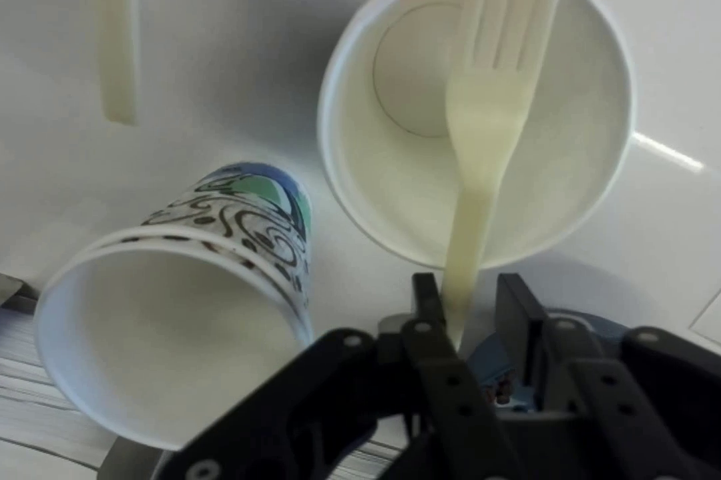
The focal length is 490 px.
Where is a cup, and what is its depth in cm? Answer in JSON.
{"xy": [172, 319], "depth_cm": 18.3}
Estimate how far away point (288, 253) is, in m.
0.18
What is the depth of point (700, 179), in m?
0.26
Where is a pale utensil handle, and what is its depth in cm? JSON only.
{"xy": [115, 74], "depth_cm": 12.7}
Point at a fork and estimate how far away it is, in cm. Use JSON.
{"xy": [504, 25], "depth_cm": 12.1}
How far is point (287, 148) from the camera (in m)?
0.25
